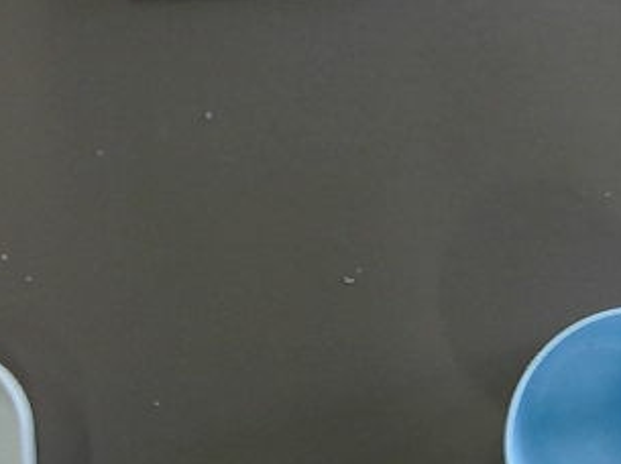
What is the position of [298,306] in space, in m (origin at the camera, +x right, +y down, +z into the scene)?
(-0.004, 0.028, 0.361)

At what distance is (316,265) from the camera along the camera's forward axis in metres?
0.361

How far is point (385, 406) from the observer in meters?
0.352

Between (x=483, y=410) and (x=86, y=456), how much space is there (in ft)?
0.498

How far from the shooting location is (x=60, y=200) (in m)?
0.382

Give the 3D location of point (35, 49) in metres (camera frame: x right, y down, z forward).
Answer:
(-0.107, -0.072, 0.388)

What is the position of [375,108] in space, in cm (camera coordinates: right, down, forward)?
(2.5, -4.7, 36.1)

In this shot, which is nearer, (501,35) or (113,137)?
(501,35)

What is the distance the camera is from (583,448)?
336mm

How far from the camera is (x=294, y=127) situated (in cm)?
36.6

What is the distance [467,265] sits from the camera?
350 mm

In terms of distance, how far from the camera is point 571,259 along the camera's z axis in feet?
1.127

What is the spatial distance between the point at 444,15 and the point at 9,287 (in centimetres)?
19.8

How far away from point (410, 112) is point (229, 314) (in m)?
0.103

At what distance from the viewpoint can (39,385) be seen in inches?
14.87

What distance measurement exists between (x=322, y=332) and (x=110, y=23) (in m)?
0.147

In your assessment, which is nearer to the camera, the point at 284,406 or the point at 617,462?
the point at 617,462

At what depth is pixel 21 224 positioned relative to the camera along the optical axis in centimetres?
38.4

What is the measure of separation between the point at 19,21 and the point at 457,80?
0.174 m

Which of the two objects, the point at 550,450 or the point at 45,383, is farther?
the point at 45,383

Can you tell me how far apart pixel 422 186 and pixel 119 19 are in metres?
0.136
